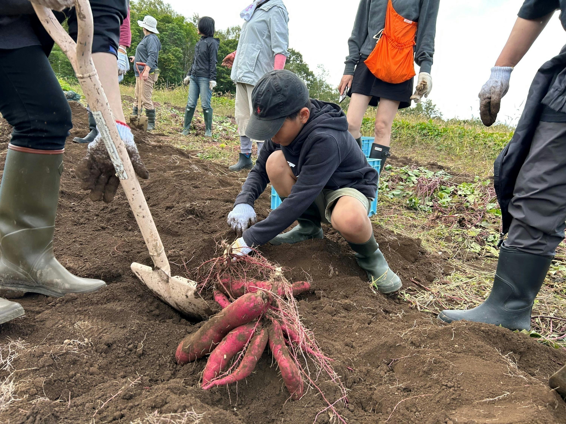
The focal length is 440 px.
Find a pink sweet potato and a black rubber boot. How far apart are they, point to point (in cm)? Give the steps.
Pink sweet potato: pixel (221, 325), depth: about 91.8 cm
Black rubber boot: pixel (508, 292), depth: about 117.5 cm
Gap in the image plane: about 73.5 cm
Depth gap = 117.5 - 91.8 = 25.7 cm
Total distance = sqrt(gap in the image plane^2 + depth gap^2) = sqrt(73.5^2 + 25.7^2) = 77.9 cm
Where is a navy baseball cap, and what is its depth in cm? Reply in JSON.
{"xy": [275, 103], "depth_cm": 128.6}
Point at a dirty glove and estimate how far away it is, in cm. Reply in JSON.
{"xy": [103, 167], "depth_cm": 105.3}
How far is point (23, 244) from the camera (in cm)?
114.6
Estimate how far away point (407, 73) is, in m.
1.961
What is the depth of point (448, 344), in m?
1.055
